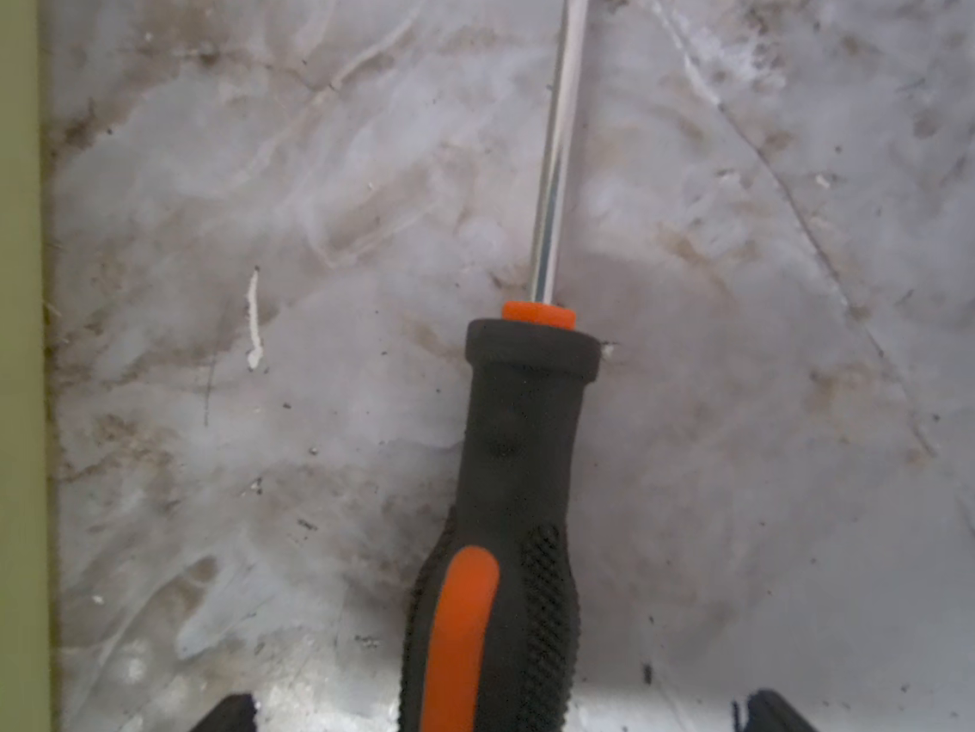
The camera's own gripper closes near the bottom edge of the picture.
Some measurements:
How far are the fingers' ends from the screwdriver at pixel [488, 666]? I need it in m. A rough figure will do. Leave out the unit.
0.01
